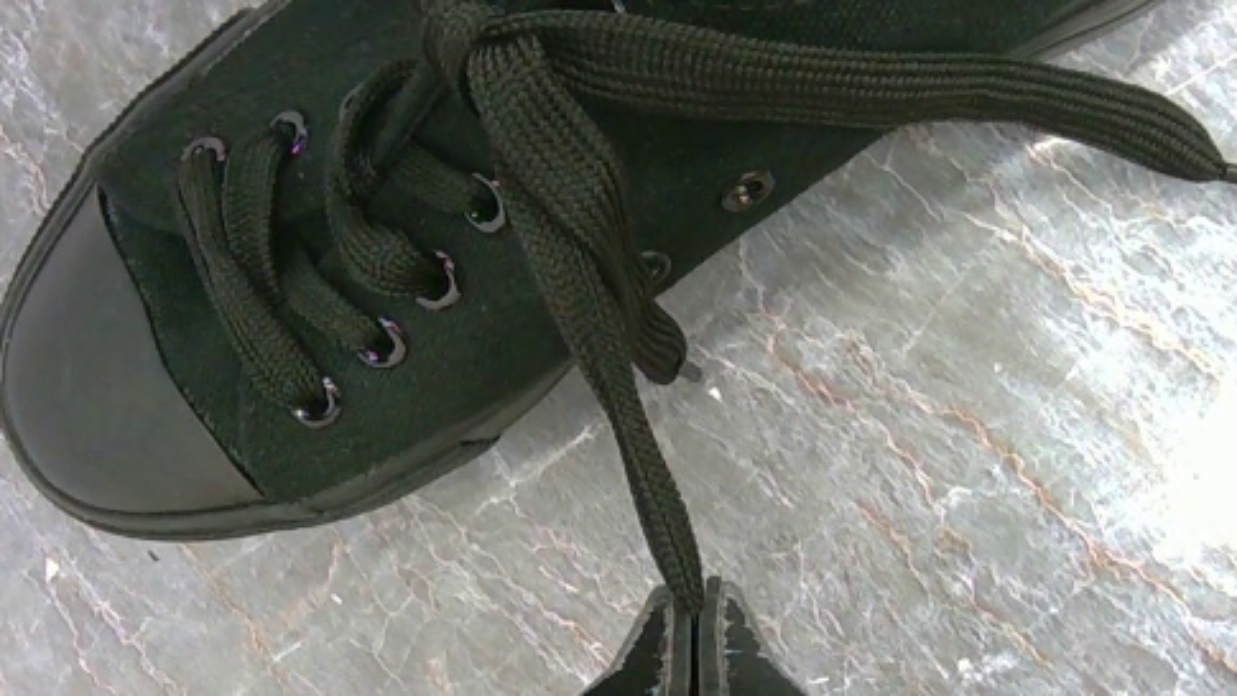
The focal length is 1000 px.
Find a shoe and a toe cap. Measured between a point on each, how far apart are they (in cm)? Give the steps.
Shoe: at (335, 251), depth: about 15.9 cm
Toe cap: at (103, 429), depth: about 17.7 cm
Difference across the image: about 5.6 cm
Depth difference = 17.7 - 15.9 = 1.8 cm
Total distance = sqrt(difference across the image^2 + depth difference^2) = sqrt(5.6^2 + 1.8^2) = 5.9 cm
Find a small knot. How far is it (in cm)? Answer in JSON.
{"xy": [455, 19], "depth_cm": 11.6}
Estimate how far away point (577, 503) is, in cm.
20.5
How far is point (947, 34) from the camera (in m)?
0.131
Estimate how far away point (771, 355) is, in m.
0.189
